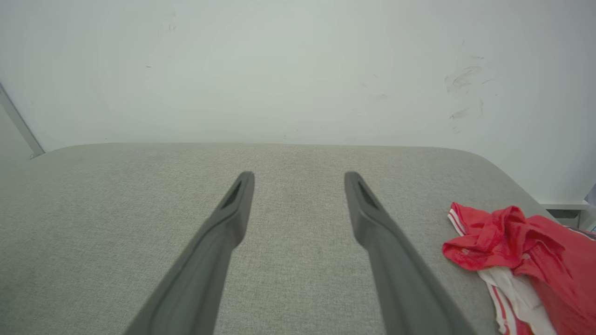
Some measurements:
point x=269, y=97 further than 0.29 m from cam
Yes
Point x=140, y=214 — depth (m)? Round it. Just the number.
0.33
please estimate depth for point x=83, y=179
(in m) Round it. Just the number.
0.42
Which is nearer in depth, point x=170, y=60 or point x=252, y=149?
point x=252, y=149
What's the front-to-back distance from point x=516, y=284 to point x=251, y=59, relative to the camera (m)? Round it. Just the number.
0.38
